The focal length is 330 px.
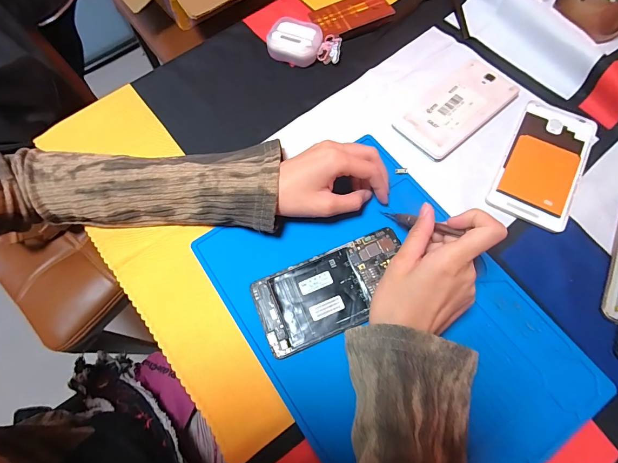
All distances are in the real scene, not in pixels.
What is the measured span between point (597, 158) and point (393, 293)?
0.29 metres

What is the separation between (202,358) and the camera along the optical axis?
0.961ft

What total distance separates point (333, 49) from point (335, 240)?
0.25 m

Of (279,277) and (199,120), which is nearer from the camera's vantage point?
(279,277)

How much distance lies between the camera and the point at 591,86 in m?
0.38

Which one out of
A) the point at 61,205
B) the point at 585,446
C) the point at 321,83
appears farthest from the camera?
the point at 321,83

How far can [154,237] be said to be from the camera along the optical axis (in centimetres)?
34.0

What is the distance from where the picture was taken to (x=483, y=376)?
27.9 centimetres

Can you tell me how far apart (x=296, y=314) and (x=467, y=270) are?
147 mm

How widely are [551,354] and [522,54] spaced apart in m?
0.36

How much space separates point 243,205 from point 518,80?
1.203 feet

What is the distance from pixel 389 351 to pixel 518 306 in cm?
14.3

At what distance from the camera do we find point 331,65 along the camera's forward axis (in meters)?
0.42

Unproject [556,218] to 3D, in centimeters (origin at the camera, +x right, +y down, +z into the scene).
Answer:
(24.5, -1.3, 32.7)

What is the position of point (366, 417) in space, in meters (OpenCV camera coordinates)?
(0.041, 0.132, 0.233)

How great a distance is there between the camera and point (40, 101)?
0.50 m

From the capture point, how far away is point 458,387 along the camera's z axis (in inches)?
10.02

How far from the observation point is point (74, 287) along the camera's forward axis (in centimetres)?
64.9

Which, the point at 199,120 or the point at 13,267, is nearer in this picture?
the point at 199,120

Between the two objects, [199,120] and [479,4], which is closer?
[199,120]

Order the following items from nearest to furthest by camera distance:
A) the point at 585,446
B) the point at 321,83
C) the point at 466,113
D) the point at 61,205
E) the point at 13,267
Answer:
the point at 585,446 → the point at 61,205 → the point at 466,113 → the point at 321,83 → the point at 13,267

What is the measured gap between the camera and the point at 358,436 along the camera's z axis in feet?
0.79

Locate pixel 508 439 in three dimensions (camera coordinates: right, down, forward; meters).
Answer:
(0.158, 0.165, 0.260)
